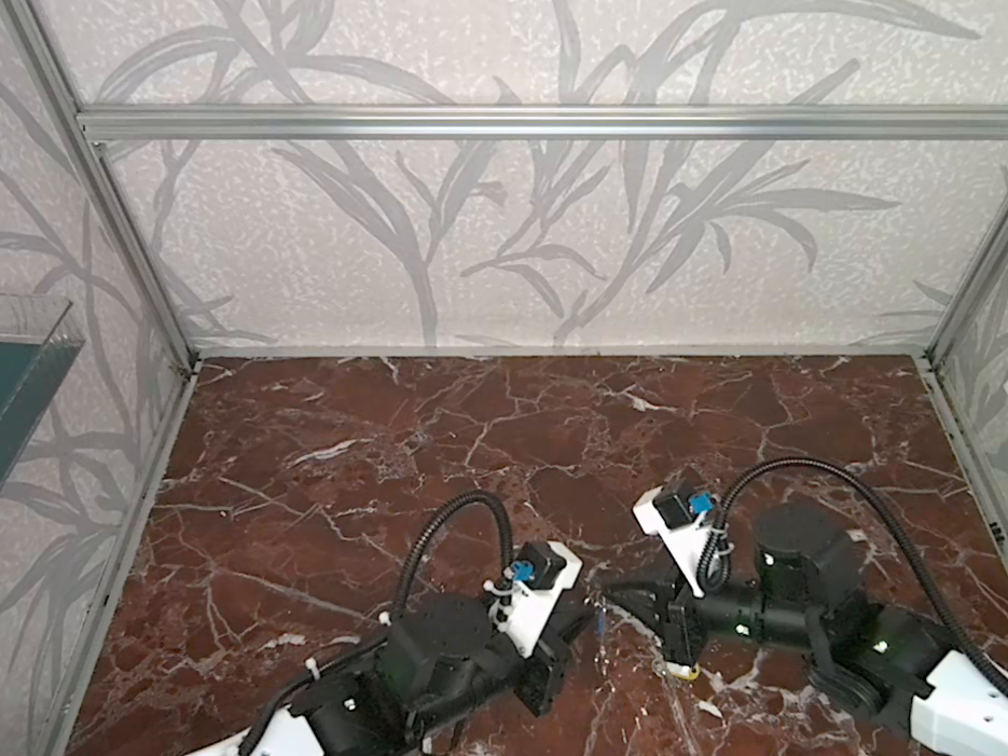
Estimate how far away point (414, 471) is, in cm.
109.6
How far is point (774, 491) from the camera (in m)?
1.08
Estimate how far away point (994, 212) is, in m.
1.10
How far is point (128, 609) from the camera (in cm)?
97.1
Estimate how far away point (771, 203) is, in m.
1.09
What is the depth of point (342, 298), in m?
1.20
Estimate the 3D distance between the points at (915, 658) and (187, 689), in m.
0.75
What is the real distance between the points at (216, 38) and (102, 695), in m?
0.75
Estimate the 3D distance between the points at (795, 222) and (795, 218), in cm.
1.3
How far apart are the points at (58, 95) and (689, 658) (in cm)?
91.5
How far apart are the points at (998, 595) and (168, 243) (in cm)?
118.9
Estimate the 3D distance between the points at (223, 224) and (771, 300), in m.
0.81
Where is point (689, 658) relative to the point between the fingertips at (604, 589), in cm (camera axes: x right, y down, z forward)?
6.3, 4.0, -8.3
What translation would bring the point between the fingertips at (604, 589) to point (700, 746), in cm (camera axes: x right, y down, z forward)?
11.7, 19.7, 12.3
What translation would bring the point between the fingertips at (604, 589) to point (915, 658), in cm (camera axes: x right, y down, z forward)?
20.2, 1.0, -18.2
